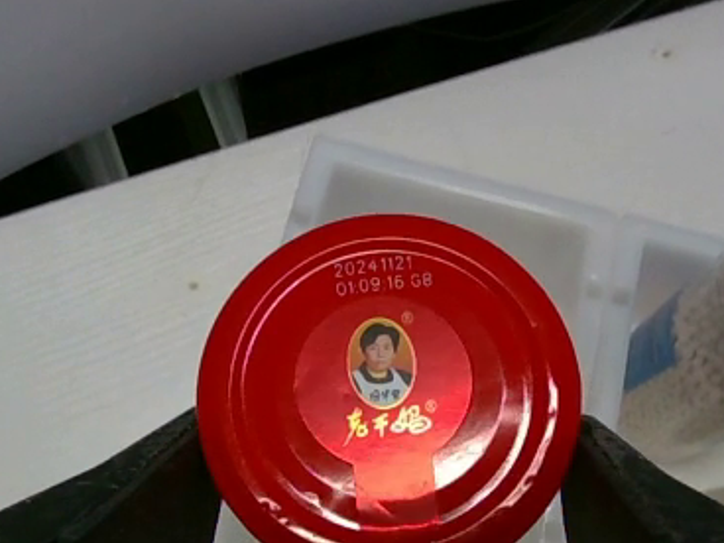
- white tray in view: Yes
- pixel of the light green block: Not in this picture
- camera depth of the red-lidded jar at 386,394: 127mm
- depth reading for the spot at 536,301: 131mm
